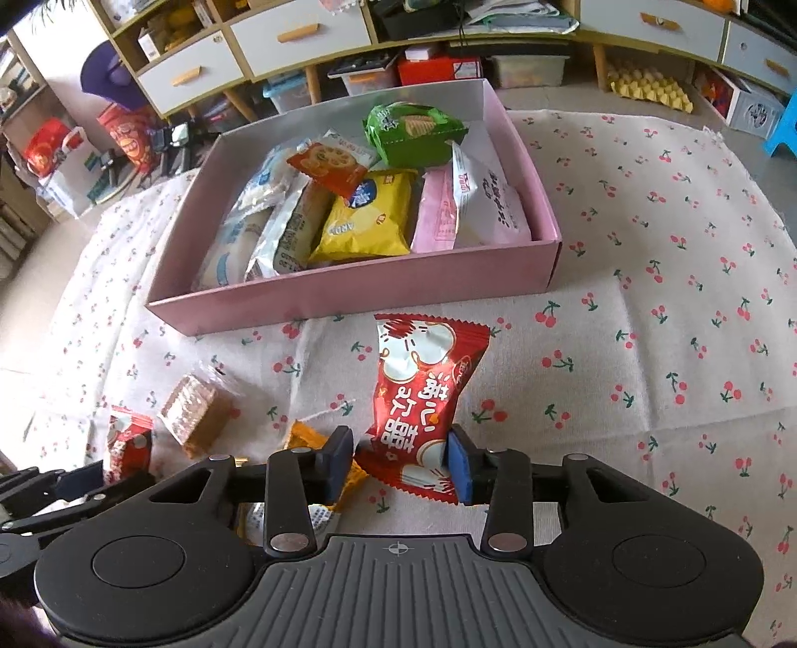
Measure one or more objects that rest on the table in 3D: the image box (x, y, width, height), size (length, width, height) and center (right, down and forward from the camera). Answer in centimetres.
1. clear wrapped brown snack: [159, 368, 77, 91], [5.1, 3.9, 2.2], [-12.0, 5.0, 19.8] cm

